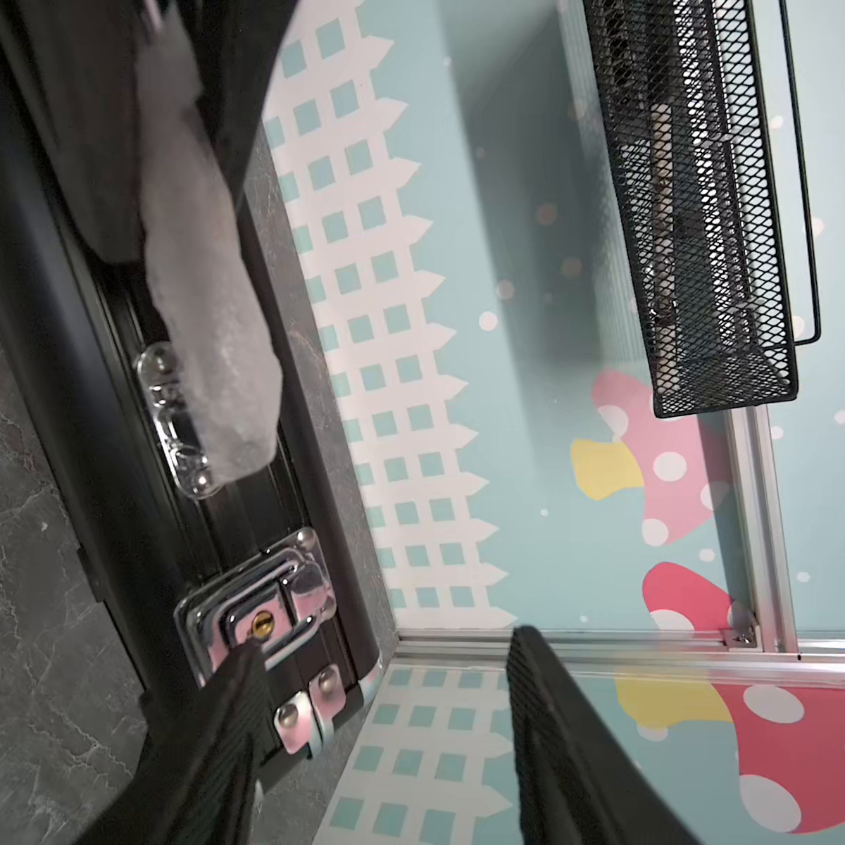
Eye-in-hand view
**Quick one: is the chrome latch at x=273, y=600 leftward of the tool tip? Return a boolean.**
True

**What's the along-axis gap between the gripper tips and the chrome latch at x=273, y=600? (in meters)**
0.017 m.

